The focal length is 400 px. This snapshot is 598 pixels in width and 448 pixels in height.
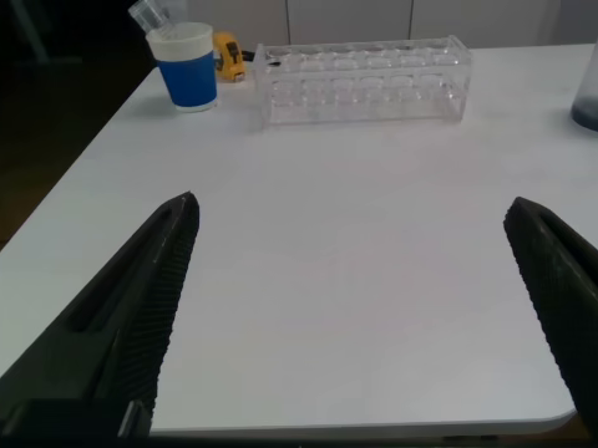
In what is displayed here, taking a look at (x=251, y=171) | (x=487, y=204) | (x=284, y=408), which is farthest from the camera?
(x=251, y=171)

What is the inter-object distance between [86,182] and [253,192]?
0.573 feet

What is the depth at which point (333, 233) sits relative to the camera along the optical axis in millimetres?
326

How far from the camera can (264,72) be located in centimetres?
43.7

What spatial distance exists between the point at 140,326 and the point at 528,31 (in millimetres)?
1272

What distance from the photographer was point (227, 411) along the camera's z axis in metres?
0.22

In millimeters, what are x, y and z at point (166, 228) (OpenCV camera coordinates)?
(-32, 1, 100)

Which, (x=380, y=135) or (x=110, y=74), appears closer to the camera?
(x=380, y=135)

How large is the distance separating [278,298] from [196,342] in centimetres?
6.1

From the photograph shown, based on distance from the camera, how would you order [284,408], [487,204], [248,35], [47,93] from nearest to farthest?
[284,408] < [487,204] < [248,35] < [47,93]

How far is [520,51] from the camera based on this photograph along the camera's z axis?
602 millimetres

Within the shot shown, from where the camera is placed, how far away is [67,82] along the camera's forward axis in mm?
2685

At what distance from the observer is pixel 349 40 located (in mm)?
1316

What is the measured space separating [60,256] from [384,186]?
0.923ft

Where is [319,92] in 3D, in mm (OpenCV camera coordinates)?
(23, -147, 448)

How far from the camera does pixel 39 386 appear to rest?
0.07 meters

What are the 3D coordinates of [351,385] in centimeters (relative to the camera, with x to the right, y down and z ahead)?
(3.0, 9.2, 22.8)

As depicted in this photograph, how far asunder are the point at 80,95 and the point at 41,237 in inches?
102.02

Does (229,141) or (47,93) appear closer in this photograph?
(229,141)

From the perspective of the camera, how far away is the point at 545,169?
373 millimetres

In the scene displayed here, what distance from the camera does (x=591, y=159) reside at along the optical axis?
1.247 ft

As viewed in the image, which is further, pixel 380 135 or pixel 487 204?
pixel 380 135

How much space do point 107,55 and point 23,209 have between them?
1.84 meters
